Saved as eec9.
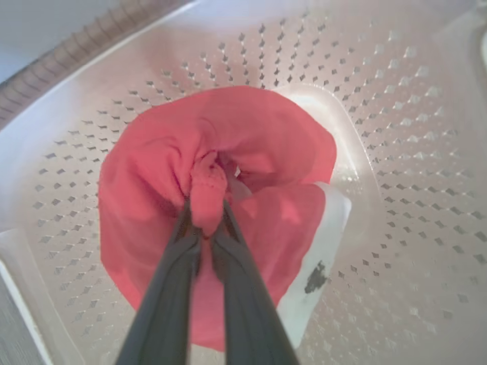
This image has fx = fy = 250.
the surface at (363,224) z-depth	25.8 centimetres
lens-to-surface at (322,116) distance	23.1 centimetres
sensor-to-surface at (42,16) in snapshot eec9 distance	16.6 centimetres
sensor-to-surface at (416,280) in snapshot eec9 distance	26.2 centimetres
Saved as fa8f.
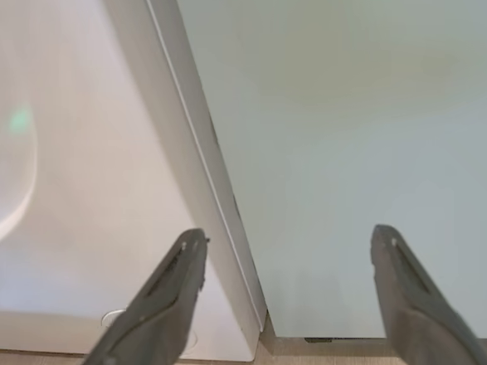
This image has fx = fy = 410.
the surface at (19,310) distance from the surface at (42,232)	17.4 centimetres
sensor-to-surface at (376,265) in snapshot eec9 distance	26.3 centimetres
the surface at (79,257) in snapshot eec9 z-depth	19.7 centimetres
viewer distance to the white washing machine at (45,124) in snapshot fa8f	28.7 centimetres
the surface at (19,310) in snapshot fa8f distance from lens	48.8 centimetres
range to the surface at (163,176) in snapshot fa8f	30.0 centimetres
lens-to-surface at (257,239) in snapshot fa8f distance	33.8 centimetres
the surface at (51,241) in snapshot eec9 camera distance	18.0 centimetres
